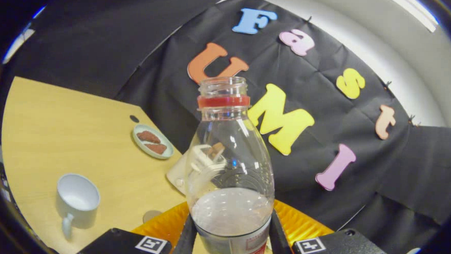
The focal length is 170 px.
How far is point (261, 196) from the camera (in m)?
0.097
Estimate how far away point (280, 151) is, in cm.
83.5
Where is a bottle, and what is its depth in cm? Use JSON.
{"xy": [229, 174], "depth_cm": 9.2}
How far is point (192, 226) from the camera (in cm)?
10.2
